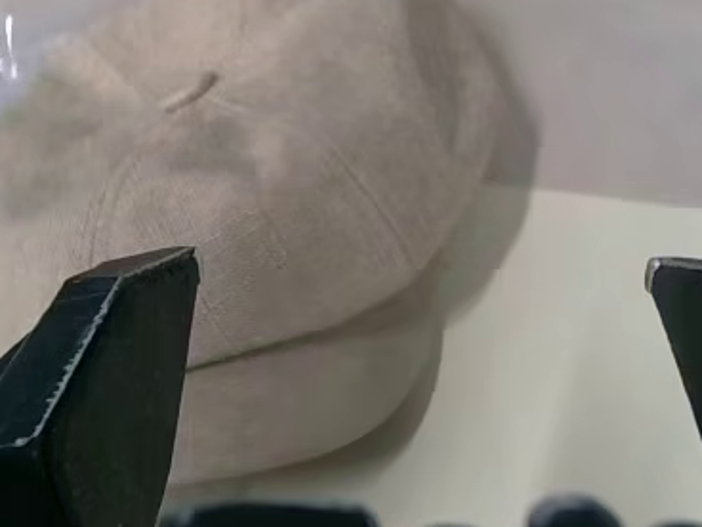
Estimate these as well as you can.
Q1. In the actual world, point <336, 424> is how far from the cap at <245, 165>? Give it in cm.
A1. 6.8 centimetres

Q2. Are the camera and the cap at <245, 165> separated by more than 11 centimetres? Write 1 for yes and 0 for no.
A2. 1

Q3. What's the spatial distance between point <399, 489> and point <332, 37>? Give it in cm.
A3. 12.3 centimetres

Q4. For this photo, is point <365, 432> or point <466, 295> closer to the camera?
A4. point <365, 432>

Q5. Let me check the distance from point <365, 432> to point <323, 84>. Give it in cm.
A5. 9.0 centimetres

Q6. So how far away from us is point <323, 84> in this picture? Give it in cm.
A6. 19.5 centimetres

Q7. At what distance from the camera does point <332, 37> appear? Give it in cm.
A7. 20.7 centimetres

